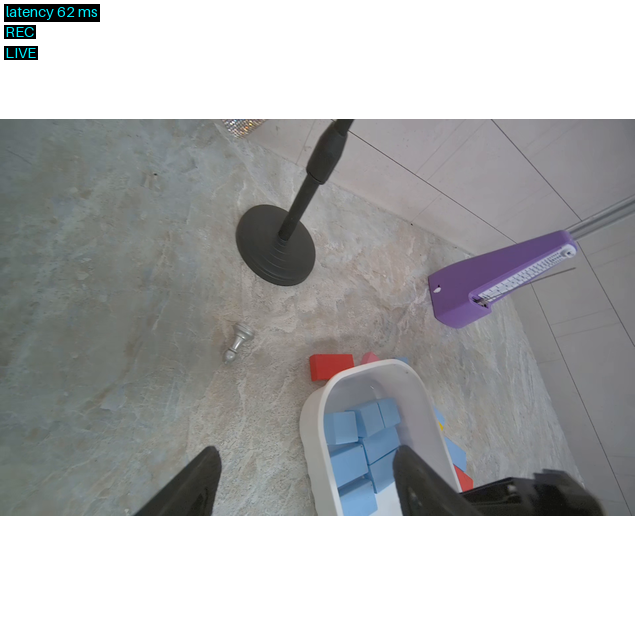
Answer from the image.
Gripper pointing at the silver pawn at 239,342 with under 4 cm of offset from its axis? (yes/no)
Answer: no
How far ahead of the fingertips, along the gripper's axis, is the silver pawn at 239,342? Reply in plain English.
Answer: Approx. 13.5 cm.
